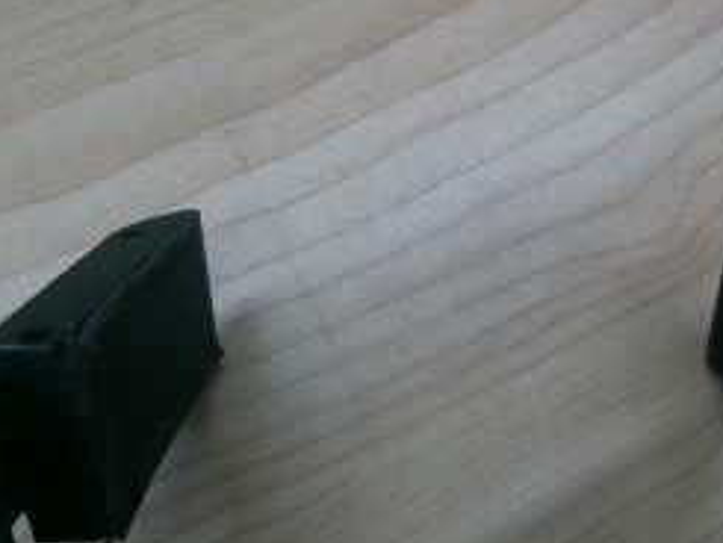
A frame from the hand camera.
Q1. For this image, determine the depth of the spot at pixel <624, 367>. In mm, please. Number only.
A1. 99

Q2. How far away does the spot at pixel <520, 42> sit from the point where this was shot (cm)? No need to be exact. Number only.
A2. 13

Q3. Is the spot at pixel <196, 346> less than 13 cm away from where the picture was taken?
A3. Yes.

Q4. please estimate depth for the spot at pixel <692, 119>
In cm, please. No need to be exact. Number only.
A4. 12

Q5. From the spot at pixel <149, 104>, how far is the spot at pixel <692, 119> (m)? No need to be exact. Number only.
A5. 0.10

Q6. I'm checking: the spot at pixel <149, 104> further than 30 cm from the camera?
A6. No.

